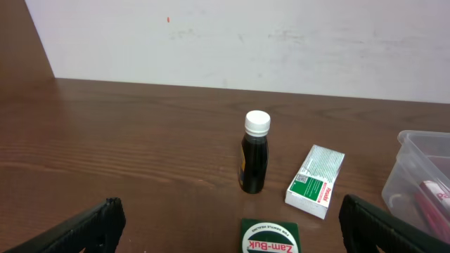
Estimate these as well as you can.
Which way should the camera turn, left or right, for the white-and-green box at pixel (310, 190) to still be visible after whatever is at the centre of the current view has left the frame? Right.
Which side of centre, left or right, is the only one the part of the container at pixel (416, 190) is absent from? Left.
